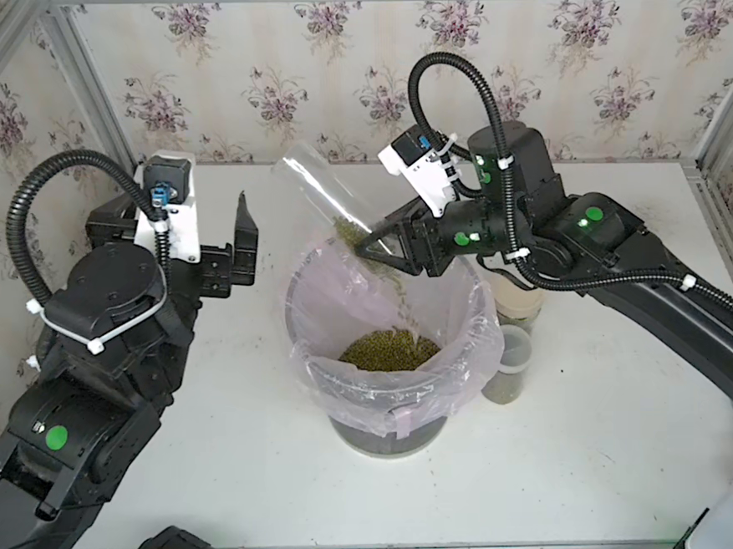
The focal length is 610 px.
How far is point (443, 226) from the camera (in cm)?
62.2
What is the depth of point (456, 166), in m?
0.626
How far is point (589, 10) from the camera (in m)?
1.041
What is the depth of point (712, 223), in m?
1.166
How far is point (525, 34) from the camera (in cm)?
107.5
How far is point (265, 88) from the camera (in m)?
1.144
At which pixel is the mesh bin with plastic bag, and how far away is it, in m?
(338, 295), 0.828 m
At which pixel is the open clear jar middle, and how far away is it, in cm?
(516, 342), 87.8 cm
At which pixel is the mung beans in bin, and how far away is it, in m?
(394, 349), 0.930 m
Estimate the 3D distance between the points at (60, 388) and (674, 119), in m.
1.150
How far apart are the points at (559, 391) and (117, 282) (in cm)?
71.2
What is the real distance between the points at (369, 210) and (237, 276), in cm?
18.2
